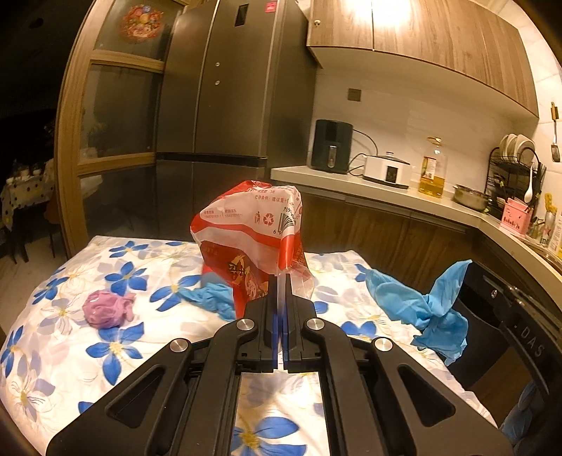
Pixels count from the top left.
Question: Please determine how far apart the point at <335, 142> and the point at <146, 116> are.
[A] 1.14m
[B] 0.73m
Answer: A

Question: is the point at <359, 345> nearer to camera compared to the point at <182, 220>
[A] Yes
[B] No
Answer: A

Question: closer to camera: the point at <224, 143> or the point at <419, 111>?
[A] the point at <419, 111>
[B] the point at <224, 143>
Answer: B

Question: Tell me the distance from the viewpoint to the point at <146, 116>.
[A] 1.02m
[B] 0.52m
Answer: A

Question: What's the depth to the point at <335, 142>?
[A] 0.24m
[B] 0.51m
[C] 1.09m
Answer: C

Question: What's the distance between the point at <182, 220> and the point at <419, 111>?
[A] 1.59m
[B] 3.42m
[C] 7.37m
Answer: A

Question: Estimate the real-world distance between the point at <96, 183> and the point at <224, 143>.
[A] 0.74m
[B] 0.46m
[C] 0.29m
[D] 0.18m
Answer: A

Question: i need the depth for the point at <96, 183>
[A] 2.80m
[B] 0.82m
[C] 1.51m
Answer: B

